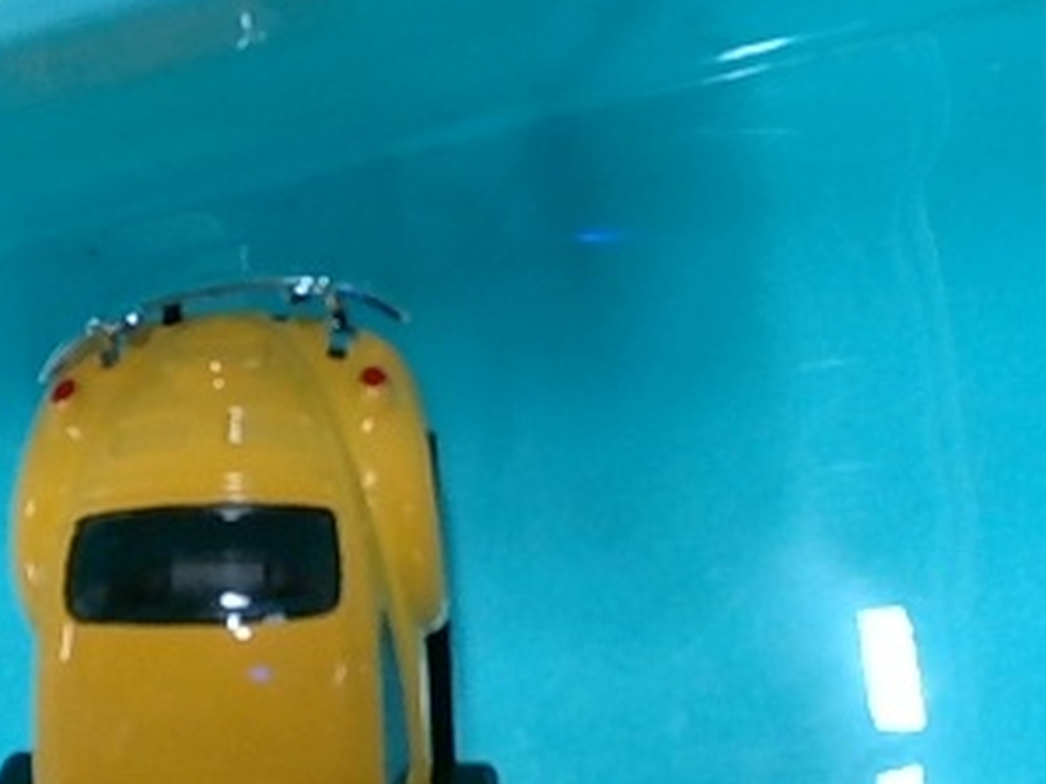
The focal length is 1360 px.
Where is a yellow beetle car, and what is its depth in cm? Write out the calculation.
Pixel: (225, 505)
Endpoints: (37, 751), (442, 717)
Size in pixels = √((442 − 37)² + (751 − 717)²) = 406 px
Physical size ≈ 4.2 cm
Distance = focal length × physical size / size in pixels = 1360 × 4.2 / 406 = 14.1 cm
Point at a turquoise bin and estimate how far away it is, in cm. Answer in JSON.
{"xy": [886, 155], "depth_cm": 17.3}
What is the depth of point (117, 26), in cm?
11.3
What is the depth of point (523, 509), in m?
0.189
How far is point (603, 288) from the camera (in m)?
0.183
